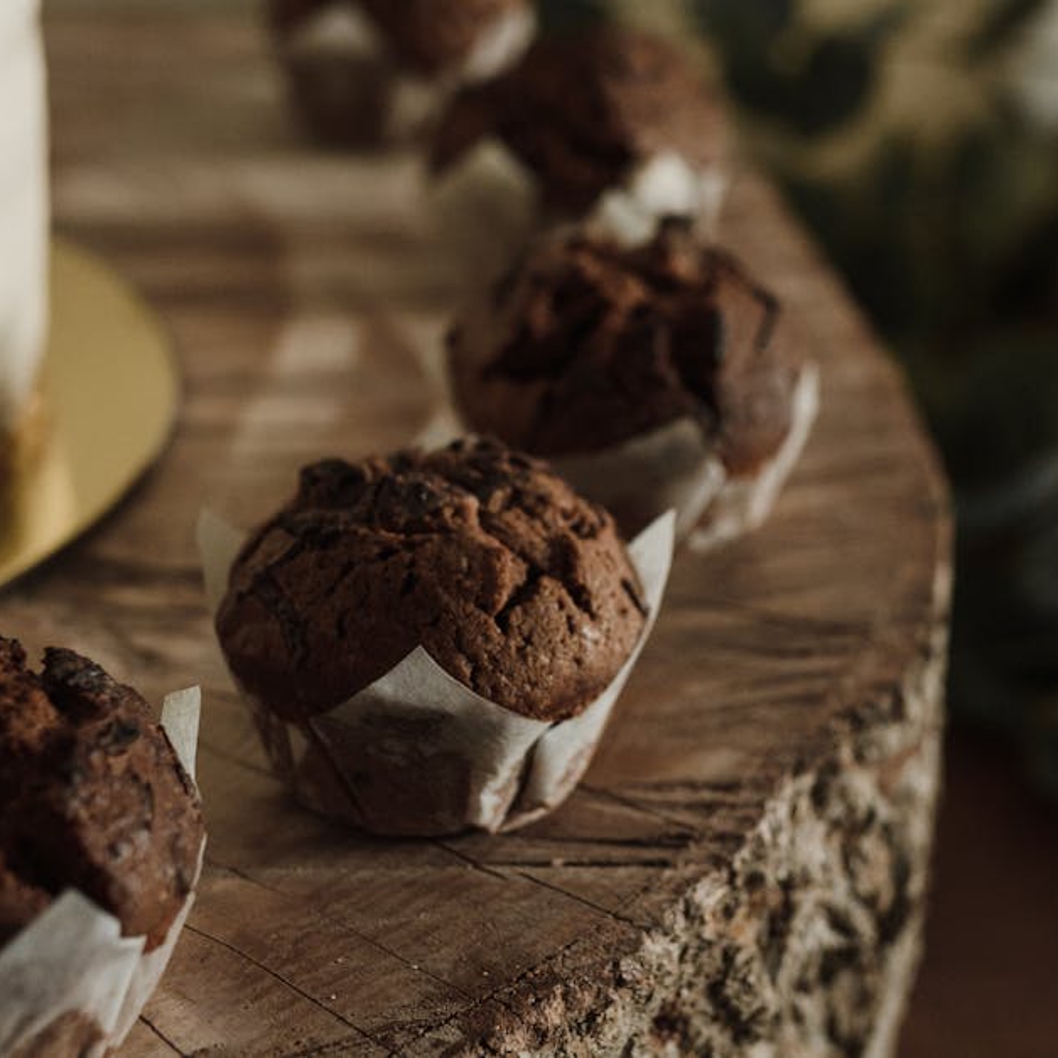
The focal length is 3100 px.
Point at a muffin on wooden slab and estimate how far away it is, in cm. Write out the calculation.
Location: (431, 635)
Endpoints: (225, 647), (653, 615)
Apparent size = √((653 − 225)² + (647 − 615)²) = 429 px
Real size ≈ 6.6 cm
Distance = focal length × real size ÷ apparent size = 3100 × 6.6 ÷ 429 = 47.7 cm
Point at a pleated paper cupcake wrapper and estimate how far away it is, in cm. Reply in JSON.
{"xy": [17, 979], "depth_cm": 41.0}
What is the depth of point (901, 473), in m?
0.59
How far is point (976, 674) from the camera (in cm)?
76.2
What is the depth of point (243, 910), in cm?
47.2
